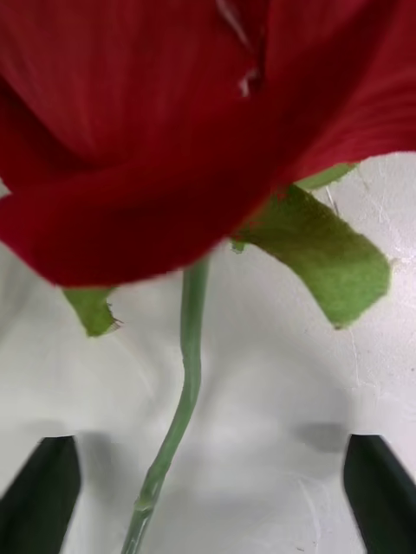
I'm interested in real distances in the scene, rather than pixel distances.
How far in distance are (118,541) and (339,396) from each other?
0.305 ft

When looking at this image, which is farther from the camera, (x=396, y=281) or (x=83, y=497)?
(x=83, y=497)

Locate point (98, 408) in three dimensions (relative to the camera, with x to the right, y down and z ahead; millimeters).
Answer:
(-33, 41, 107)

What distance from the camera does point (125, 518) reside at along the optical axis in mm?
116

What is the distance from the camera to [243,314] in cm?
9.8

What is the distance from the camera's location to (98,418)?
108 mm

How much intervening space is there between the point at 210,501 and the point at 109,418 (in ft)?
0.145

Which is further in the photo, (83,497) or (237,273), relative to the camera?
(83,497)

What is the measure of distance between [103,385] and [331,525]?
0.291ft

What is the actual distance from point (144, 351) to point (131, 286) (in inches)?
0.80

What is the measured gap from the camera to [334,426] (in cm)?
10.4

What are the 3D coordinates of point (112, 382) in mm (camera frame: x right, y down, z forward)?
(-28, 32, 105)

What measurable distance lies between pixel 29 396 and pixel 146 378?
3.9 cm

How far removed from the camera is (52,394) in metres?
0.107

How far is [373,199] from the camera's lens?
8.9cm

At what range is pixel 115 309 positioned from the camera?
100 mm

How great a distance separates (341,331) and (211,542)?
0.285 ft

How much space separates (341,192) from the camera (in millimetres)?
89

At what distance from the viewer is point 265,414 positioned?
4.10 inches

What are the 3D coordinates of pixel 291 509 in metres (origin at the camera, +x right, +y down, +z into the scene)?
(0.029, 0.077, 0.111)
